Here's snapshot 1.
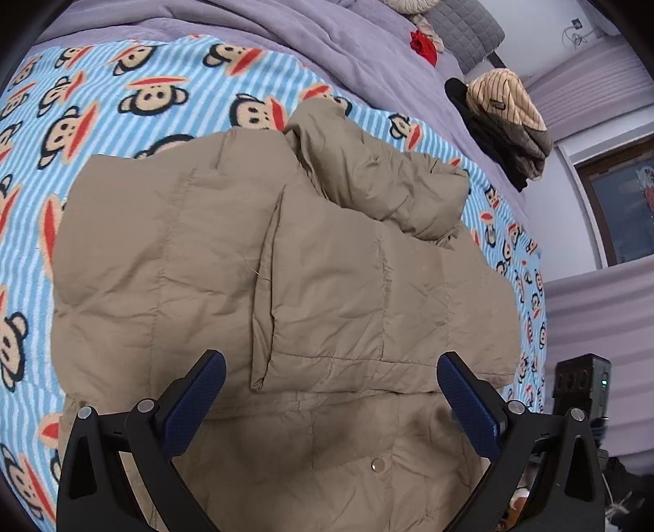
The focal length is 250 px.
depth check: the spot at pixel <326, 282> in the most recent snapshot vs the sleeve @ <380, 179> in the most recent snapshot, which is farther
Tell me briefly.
Farther: the sleeve @ <380, 179> in the most recent snapshot

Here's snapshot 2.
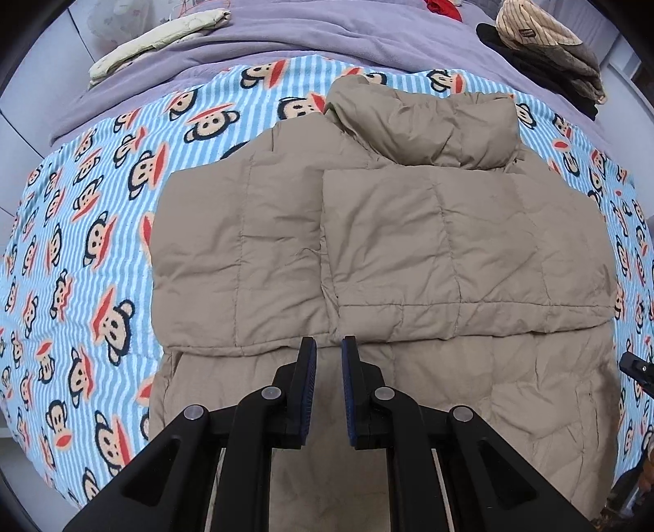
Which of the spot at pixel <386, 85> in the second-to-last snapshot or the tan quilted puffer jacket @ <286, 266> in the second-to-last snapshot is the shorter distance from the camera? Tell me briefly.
The tan quilted puffer jacket @ <286, 266> in the second-to-last snapshot is closer to the camera.

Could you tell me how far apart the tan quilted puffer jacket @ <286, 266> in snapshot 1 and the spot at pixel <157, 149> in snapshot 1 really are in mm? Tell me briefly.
I'd say 167 mm.

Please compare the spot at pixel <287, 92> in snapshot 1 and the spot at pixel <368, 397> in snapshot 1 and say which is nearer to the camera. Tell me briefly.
The spot at pixel <368, 397> in snapshot 1.

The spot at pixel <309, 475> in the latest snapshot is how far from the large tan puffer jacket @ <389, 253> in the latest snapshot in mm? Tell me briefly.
Close to 170 mm.

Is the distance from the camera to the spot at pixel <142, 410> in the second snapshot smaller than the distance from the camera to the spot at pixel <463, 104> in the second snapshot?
Yes

